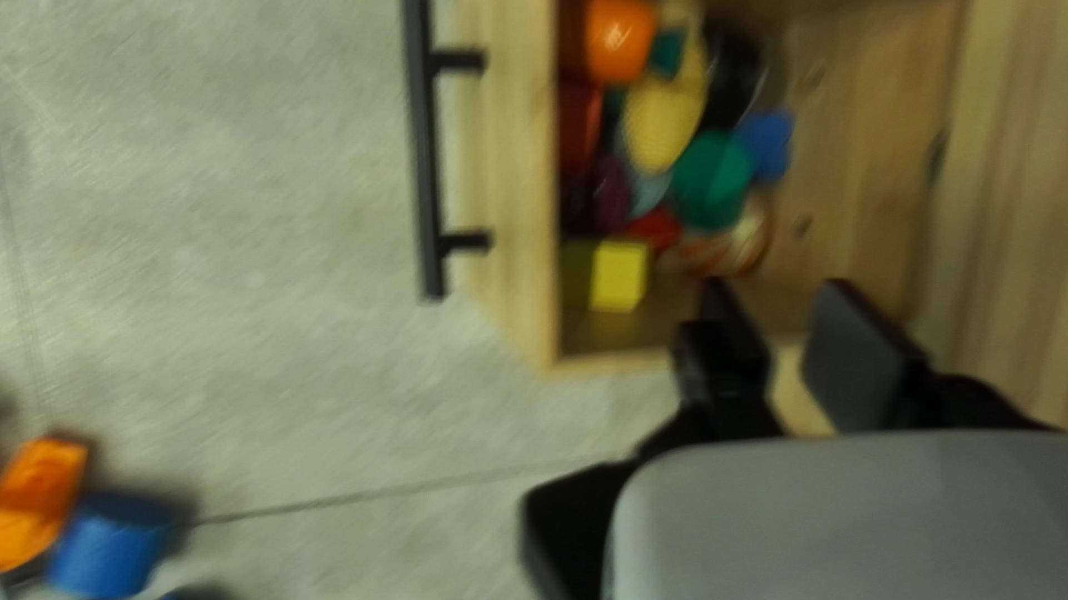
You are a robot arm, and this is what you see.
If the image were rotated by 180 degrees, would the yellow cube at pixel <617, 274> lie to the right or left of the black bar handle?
Left.
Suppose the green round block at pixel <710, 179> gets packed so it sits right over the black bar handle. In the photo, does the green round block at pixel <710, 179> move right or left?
Left.
